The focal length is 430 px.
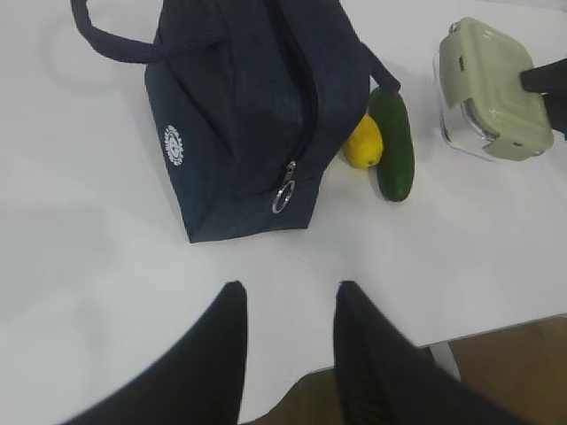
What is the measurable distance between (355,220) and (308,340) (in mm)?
137

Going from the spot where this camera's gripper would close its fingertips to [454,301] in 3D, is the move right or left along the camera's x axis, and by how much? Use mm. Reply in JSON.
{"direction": "right", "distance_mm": 169}

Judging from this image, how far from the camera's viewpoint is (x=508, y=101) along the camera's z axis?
0.416 metres

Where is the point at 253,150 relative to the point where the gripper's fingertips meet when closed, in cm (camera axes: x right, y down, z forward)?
(-2.3, -6.7, 17.6)

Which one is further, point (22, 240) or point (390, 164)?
point (390, 164)

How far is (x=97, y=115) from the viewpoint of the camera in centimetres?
42.2

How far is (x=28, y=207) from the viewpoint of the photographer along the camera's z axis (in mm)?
359

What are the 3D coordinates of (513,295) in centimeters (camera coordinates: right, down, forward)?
(24.5, 10.4, 46.9)

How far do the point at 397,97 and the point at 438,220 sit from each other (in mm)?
150

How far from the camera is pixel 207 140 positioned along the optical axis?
0.316 m

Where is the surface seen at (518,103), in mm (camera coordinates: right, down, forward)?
(225, -91, 420)

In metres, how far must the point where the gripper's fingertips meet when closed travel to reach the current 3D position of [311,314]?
0.277

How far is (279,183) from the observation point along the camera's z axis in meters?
0.330

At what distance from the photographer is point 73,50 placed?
0.452 meters

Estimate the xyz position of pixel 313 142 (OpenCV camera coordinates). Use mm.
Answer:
(21, -39, 302)

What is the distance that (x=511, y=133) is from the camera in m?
0.410

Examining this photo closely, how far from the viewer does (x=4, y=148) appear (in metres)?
0.378

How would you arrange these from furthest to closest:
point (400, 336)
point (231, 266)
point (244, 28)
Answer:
point (231, 266), point (244, 28), point (400, 336)

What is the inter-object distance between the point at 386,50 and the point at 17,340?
54.7 cm

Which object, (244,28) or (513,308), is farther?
(513,308)

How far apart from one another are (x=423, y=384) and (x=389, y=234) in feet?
1.300

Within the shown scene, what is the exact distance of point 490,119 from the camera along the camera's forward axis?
405 millimetres

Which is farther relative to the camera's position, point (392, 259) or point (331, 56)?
point (392, 259)

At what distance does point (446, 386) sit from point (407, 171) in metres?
0.419

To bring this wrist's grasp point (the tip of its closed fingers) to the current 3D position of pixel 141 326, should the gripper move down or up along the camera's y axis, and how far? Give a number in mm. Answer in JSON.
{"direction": "down", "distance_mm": 64}

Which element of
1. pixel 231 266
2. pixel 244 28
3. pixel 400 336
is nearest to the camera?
pixel 400 336

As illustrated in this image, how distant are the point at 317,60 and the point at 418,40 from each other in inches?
16.83
